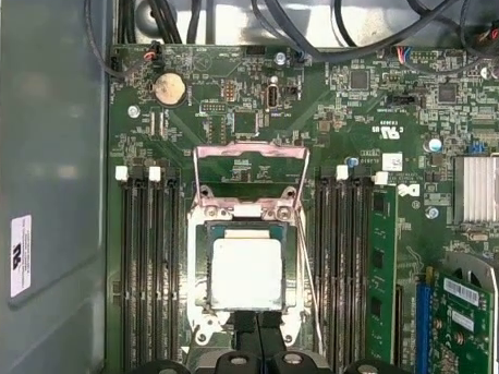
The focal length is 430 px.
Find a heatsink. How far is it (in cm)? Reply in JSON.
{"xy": [495, 189], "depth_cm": 27.2}
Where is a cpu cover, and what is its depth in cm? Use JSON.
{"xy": [250, 152], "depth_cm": 28.4}
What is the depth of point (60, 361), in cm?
21.6
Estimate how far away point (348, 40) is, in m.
0.285
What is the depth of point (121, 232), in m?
0.275
